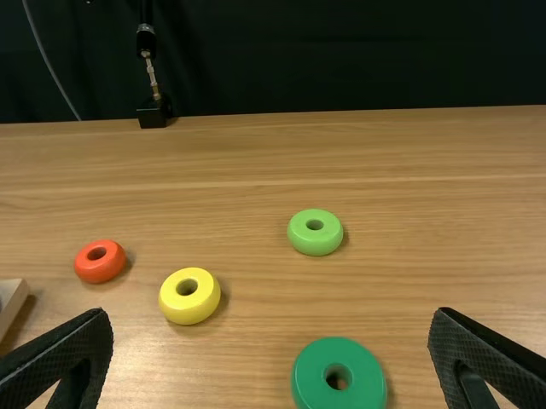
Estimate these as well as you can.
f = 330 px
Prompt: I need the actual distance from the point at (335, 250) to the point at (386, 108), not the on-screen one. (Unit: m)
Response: 0.442 metres

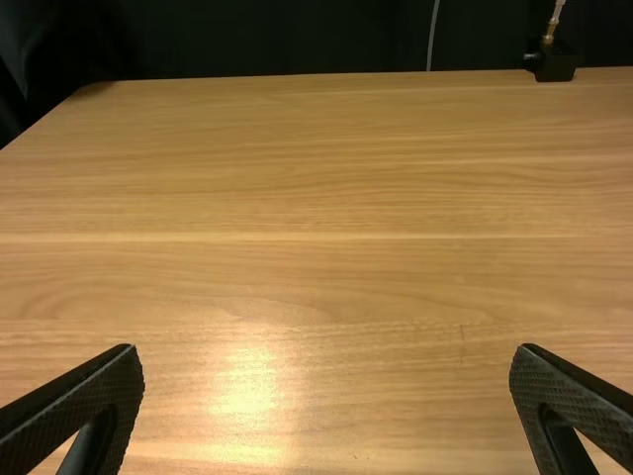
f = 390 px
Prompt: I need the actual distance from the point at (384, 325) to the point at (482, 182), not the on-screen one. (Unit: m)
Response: 0.186 metres

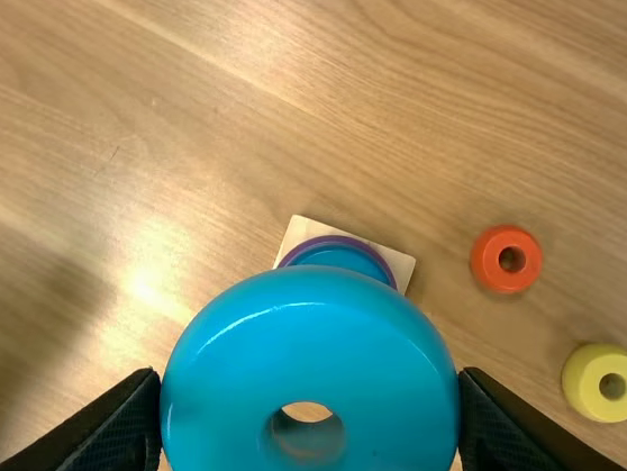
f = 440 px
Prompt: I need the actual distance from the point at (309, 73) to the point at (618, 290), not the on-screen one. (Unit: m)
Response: 0.255 metres

